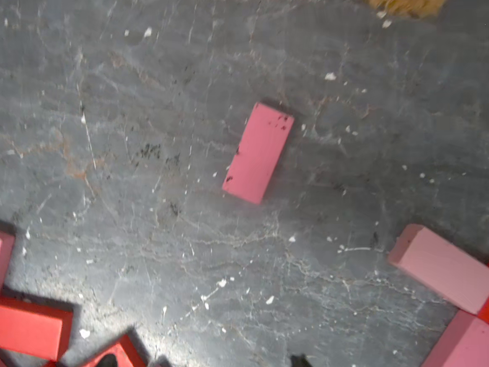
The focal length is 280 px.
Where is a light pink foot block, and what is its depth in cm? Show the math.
Position in the image: (424, 255)
Endpoints: (430, 288), (456, 247)
Apparent size = sqrt((456 - 430)**2 + (288 - 247)**2) = 49 px
Actual size ~ 3.1 cm
Distance = focal length * actual size / apparent size = 280 * 3.1 / 49 = 17.7 cm
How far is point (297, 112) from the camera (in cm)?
20.8
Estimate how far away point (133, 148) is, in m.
0.214
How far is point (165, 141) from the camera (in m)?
0.213
